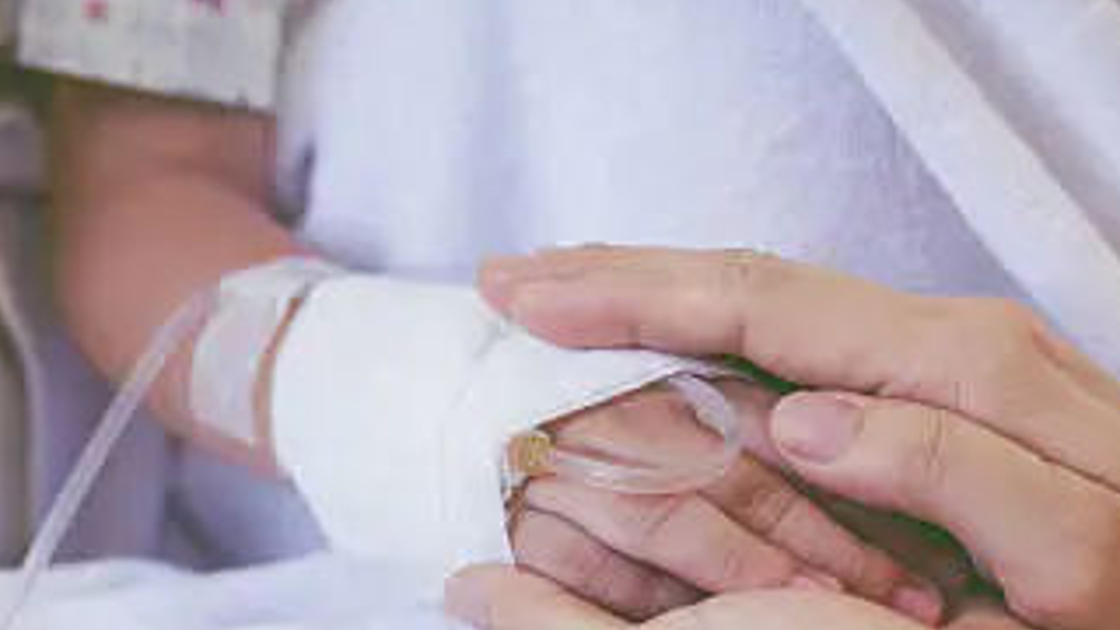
What's the range from the camera to the white medical tape at column 246, row 344? Use centimeters. 47.0
Pixel column 995, row 365 vs pixel column 344, row 96, which is nearer the lens? pixel column 995, row 365
How long would a straight line from pixel column 1041, row 491 to the white medical tape at column 246, row 344 be? Use centimeters. 17.4
